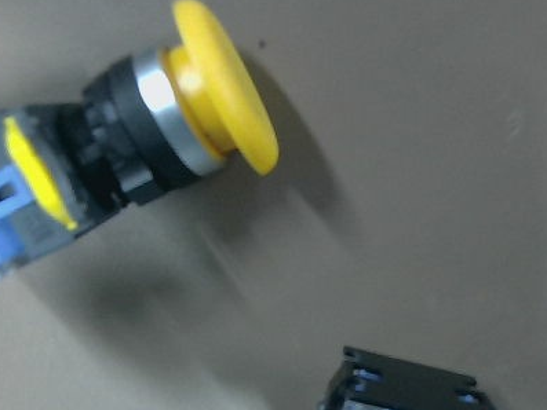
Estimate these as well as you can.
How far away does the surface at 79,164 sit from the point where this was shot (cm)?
That's 14.5 cm.
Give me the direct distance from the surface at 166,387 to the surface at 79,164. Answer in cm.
approx 7.4 cm
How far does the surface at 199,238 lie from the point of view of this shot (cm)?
Roughly 17.7 cm from the viewpoint.
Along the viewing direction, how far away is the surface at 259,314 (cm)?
The surface at 259,314 sits about 17.9 cm away.
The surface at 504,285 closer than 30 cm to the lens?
Yes.
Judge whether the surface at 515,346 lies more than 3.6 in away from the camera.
Yes.
